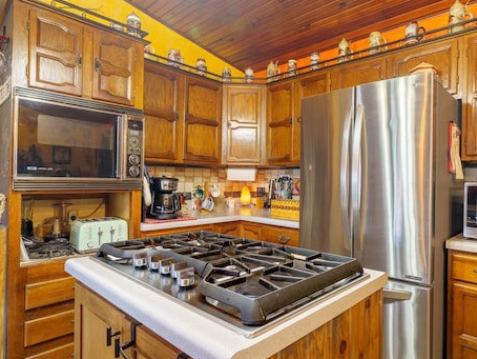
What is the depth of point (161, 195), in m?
2.439
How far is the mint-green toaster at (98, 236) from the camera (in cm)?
192.4
